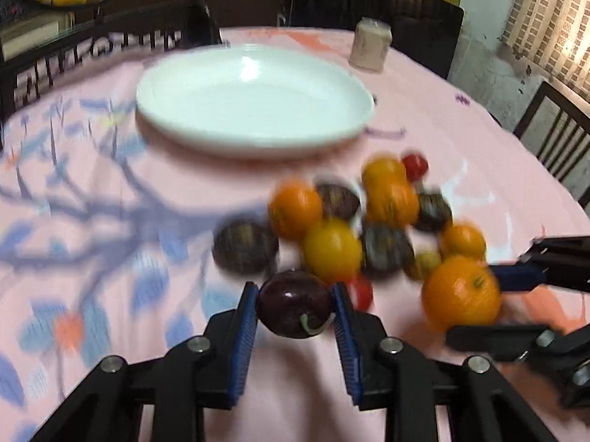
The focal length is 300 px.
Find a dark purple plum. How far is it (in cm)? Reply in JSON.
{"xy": [293, 309], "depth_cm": 10.6}
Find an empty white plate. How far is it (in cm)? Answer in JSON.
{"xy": [253, 98], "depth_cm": 32.0}
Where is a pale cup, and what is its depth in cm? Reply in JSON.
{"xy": [369, 43], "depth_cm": 42.7}
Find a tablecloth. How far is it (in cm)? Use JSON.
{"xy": [53, 246], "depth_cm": 16.0}
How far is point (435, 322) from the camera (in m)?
0.126
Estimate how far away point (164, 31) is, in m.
0.378
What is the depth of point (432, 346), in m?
0.159
